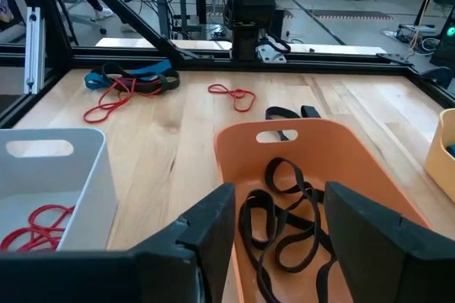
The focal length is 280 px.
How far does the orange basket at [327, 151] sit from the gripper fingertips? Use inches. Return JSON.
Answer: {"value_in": 8}
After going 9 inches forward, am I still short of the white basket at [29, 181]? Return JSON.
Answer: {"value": false}
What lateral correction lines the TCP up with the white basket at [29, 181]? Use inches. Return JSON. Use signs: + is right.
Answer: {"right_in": -9}
